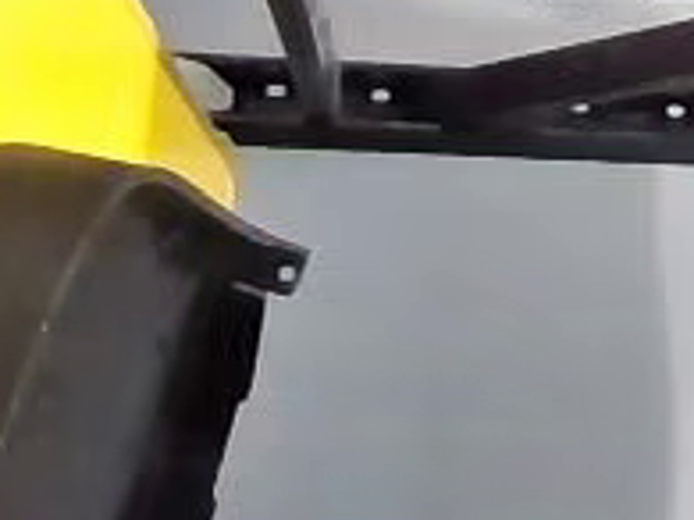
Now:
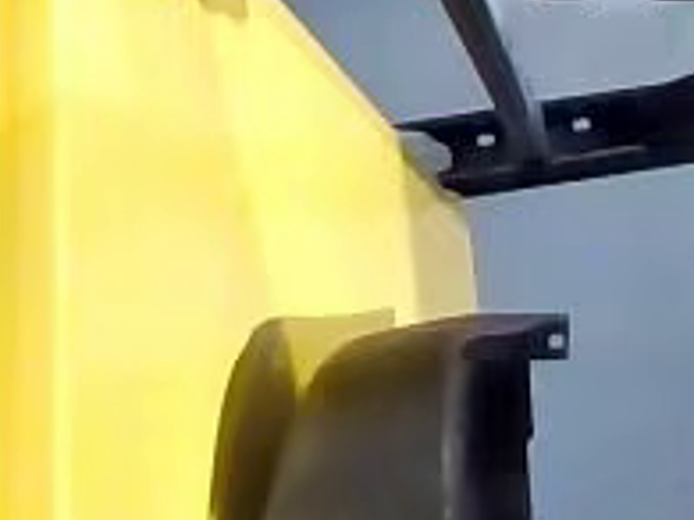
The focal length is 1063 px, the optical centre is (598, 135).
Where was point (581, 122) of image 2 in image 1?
[381, 93]
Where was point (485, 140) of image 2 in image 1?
[275, 91]
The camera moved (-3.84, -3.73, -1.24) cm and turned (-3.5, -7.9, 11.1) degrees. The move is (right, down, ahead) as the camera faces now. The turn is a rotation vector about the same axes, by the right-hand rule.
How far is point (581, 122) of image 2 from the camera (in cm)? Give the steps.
Same point in image 1: (381, 93)
Lens distortion: small
With the camera's turn undone = (381, 93) rotated by (3.5, 7.9, -11.1) degrees = (519, 57)
Disparity in y = 57 - 122 = -65 px
Pixels from centre = 57 - 135 = -78 px
Depth = (focal length × move down - pixels from centre × move ahead) / disparity = (1063 × (-3.73) - (-78) × (-1.24)) / (-65) = (-3964.99 - 96.72) / (-65) = -4061.71 / (-65) = 62.5 cm
